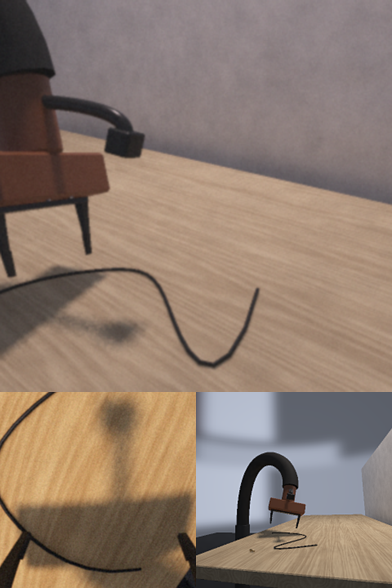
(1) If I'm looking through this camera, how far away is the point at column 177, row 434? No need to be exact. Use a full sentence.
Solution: Looking through the camera, the point at column 177, row 434 is about 159 millimetres away.
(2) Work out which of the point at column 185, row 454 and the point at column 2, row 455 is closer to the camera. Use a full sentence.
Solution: Comparing the point at column 185, row 454 with the point at column 2, row 455, the nearer to the camera is the point at column 2, row 455.
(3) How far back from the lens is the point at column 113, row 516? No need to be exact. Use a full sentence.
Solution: The distance between the lens and the point at column 113, row 516 is 172 millimetres.
